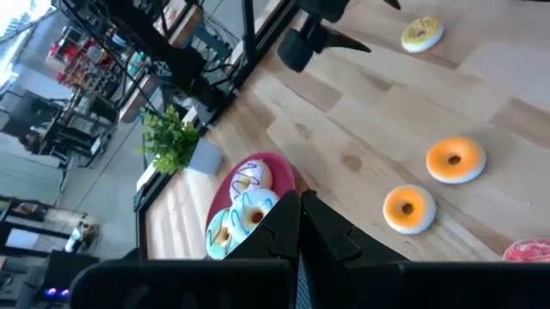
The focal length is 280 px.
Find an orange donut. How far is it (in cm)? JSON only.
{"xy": [457, 157], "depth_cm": 27.2}
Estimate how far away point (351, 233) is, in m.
0.070
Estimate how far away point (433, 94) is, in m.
0.326
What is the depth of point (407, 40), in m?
0.371
